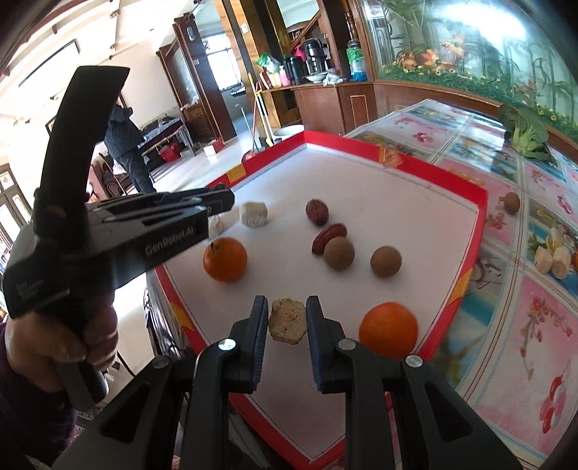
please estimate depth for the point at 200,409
4.6 centimeters, roughly.

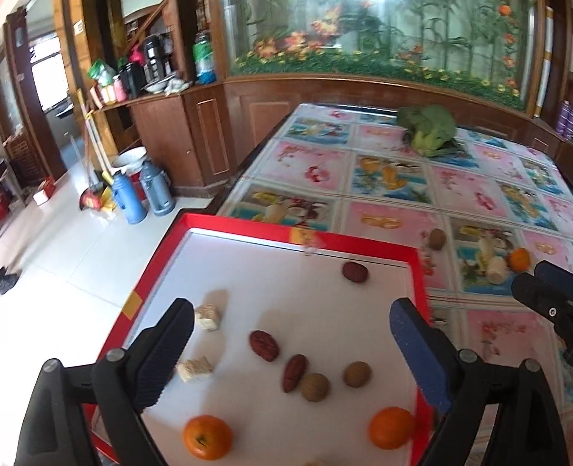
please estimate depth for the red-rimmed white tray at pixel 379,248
25.5 centimeters, roughly.

